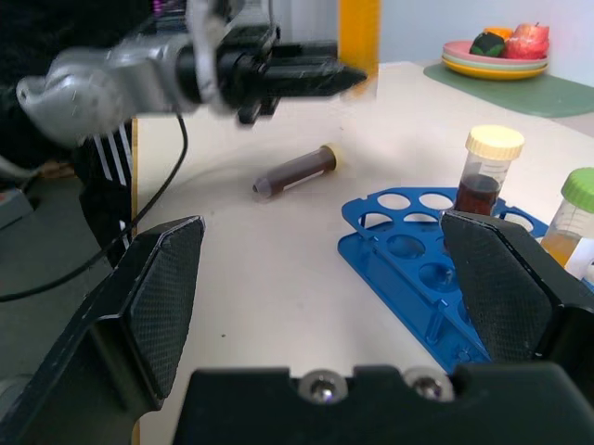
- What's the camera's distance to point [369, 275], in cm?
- Depth: 28.5 cm.
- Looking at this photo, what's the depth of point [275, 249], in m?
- It's about 0.327 m away.
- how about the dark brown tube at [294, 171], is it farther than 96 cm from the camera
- no
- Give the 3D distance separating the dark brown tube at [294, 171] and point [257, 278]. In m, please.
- My estimate is 0.139 m.
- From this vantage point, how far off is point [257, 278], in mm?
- Roughly 300 mm from the viewpoint.
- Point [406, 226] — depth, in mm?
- Roughly 284 mm.
